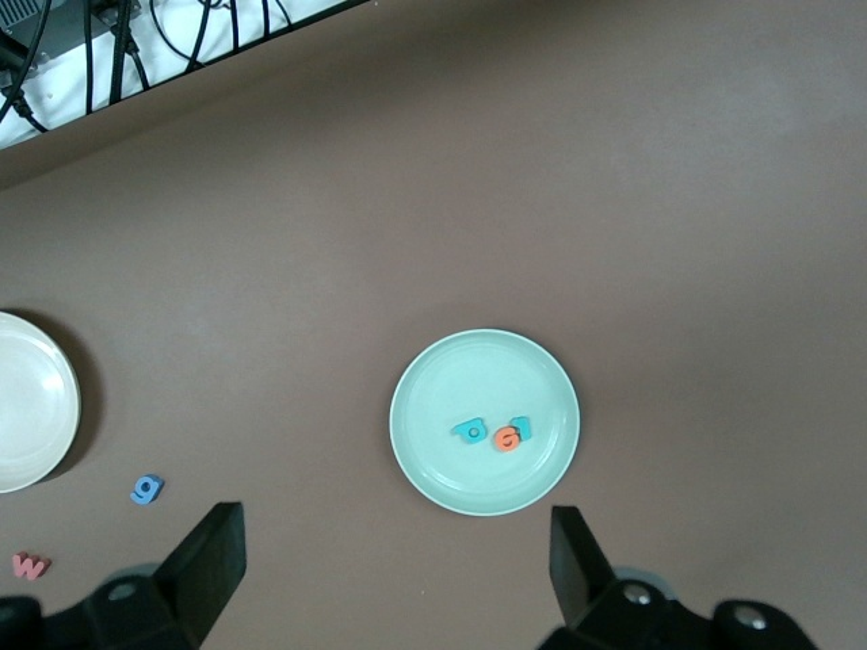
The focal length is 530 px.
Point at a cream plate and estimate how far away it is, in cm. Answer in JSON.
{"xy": [27, 401], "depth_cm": 57.5}
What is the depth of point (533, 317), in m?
0.57
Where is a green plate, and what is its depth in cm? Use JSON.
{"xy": [447, 386], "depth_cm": 56.7}
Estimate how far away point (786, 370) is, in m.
0.56
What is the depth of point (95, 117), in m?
0.56
